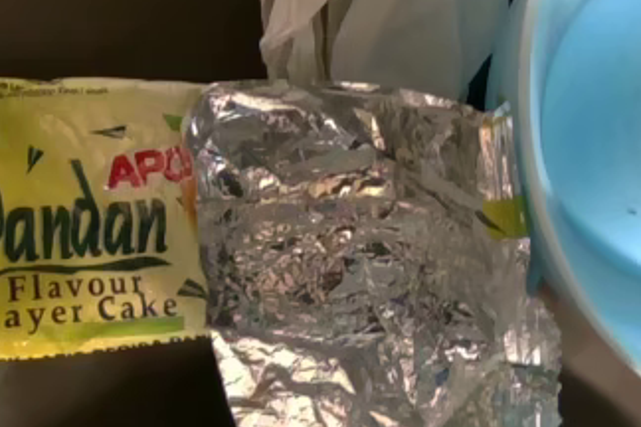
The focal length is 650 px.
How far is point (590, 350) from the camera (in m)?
0.16
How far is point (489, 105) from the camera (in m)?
0.13
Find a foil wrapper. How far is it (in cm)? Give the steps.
Location: (384, 333)
Opposite edges: (218, 353), (547, 311)
Size in the image = sqrt((547 - 218)**2 + (353 - 311)**2) = 332 px
Real size ~ 5.6 cm
Distance from the camera = focal length * real size / size in the image = 650 * 5.6 / 332 = 11.0 cm
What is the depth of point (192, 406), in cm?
13.9
